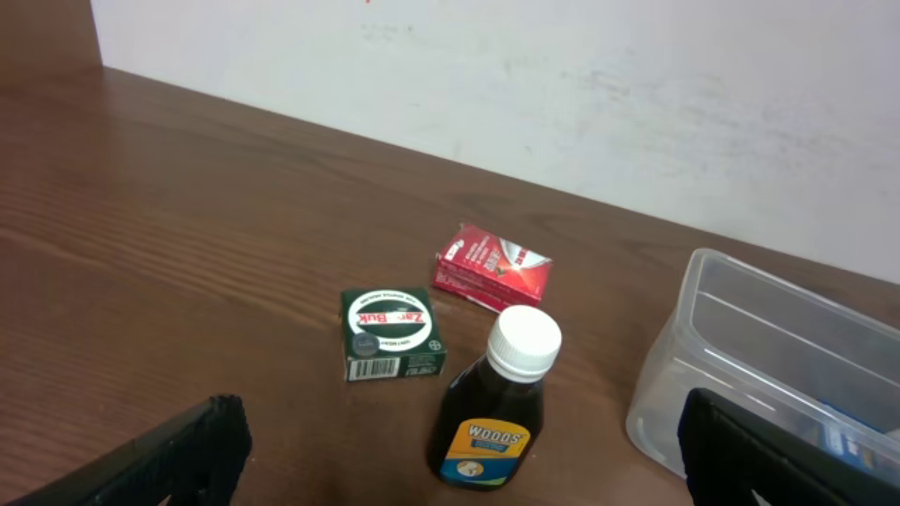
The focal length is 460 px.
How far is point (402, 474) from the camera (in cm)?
24.8
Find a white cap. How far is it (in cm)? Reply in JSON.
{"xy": [526, 336], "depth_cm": 19.5}
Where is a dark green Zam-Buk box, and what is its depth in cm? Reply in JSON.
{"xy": [391, 336], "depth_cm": 29.3}
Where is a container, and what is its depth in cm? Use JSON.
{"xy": [761, 343], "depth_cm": 31.1}
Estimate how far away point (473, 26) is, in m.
0.503
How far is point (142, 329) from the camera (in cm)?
28.6
